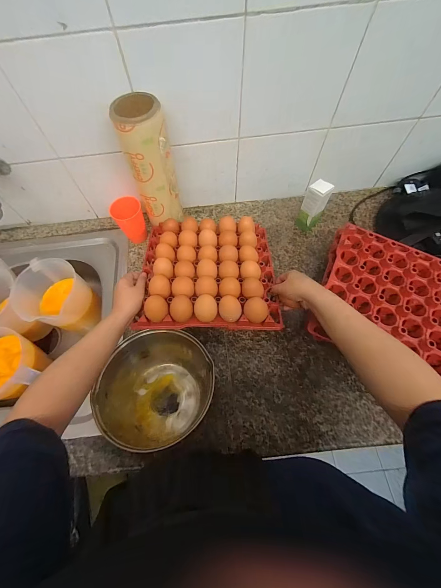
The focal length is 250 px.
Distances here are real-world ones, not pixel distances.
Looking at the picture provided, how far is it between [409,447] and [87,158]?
0.744m

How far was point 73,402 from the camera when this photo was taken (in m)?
0.369

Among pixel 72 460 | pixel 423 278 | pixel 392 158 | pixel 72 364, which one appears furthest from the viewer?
pixel 392 158

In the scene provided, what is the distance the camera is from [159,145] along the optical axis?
0.454 metres

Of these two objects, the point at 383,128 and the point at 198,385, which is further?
the point at 383,128

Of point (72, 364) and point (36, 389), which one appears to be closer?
point (36, 389)

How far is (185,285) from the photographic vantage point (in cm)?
50.4

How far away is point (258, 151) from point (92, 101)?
36.3 cm

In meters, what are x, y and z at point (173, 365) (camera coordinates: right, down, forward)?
(-0.103, 0.152, 0.553)

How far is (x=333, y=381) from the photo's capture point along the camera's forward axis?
1.782 feet

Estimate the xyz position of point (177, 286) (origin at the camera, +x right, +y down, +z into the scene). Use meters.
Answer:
(-0.086, -0.016, 0.502)

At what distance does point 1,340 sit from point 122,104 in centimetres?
59.1

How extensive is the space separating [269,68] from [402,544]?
31.11 inches

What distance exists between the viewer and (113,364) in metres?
0.470

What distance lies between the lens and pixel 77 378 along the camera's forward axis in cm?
37.0

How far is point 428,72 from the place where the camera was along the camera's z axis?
497mm

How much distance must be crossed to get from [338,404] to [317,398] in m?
0.039

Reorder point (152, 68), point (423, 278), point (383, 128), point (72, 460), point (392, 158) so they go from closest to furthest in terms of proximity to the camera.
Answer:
point (152, 68) → point (72, 460) → point (423, 278) → point (383, 128) → point (392, 158)

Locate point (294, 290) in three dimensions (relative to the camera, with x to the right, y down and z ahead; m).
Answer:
(0.129, -0.008, 0.456)

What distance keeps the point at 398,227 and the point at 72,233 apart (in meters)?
0.878

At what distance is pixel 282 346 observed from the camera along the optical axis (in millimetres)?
573

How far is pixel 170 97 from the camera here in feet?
1.521

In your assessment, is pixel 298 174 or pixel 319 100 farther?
pixel 298 174
